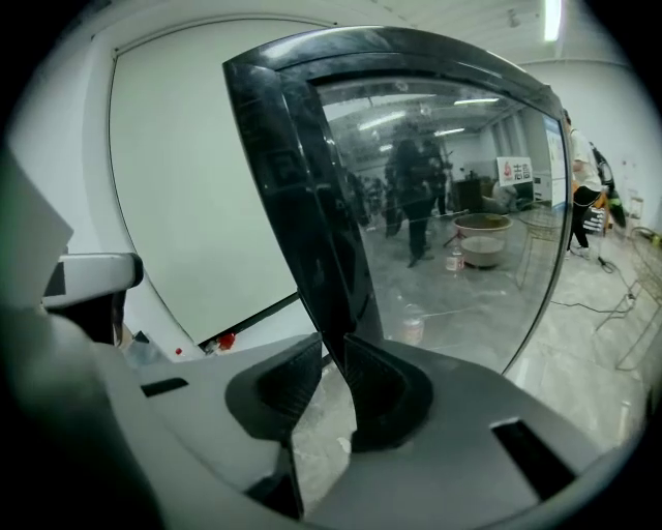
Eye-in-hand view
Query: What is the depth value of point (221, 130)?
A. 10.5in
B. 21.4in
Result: B. 21.4in
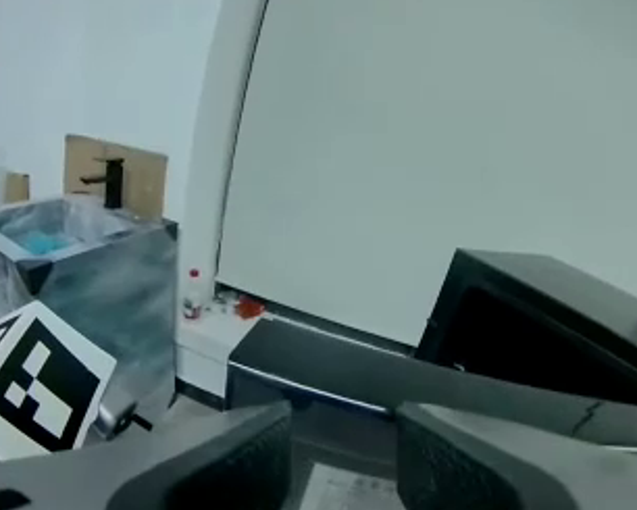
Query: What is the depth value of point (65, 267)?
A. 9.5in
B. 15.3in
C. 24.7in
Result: C. 24.7in
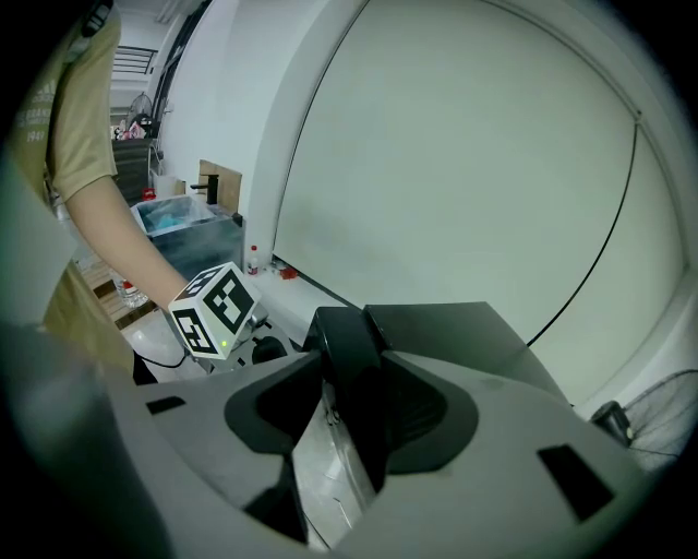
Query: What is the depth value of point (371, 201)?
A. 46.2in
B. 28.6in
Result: B. 28.6in
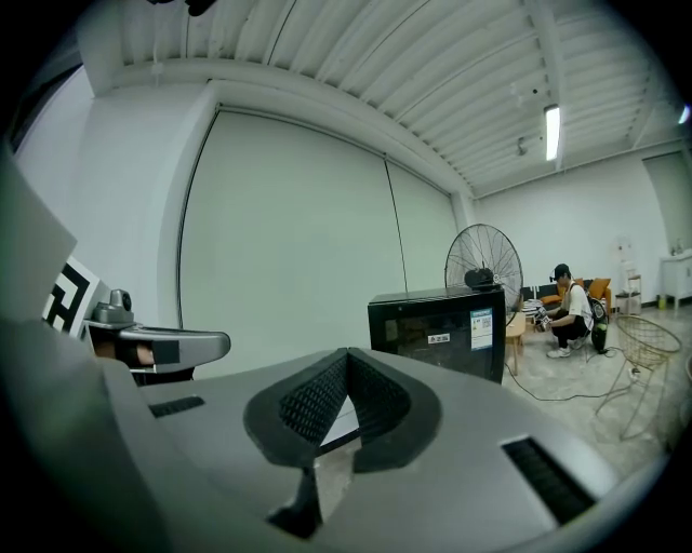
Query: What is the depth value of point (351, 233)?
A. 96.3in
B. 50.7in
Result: B. 50.7in
